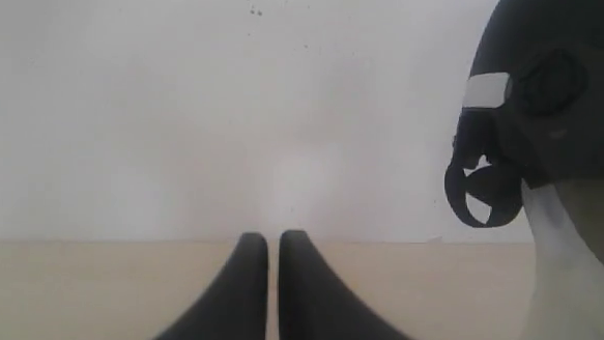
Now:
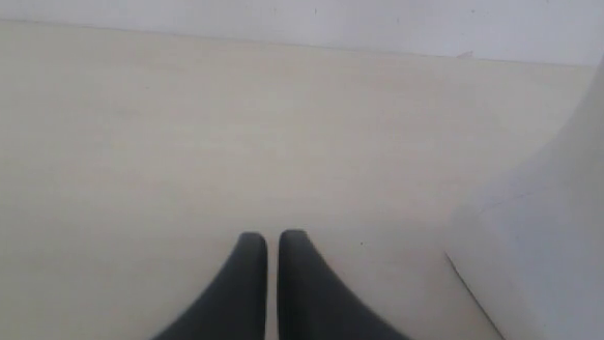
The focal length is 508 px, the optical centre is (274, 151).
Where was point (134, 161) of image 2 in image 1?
out of view
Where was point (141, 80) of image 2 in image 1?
[135, 303]
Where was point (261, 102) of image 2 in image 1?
hidden
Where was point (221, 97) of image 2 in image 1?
hidden
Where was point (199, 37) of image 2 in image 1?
[190, 249]
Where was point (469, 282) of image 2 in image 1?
out of view
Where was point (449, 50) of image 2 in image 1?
[422, 241]
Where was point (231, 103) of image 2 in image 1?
hidden
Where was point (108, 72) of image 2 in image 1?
[104, 297]
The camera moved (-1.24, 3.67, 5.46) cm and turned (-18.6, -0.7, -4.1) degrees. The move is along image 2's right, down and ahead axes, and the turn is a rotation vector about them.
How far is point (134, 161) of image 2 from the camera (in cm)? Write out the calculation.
In image 1: out of view, so can't triangulate
Estimated depth: about 36.4 cm
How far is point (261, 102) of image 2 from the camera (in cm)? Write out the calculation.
In image 1: hidden, so can't triangulate
Estimated depth: about 46.9 cm
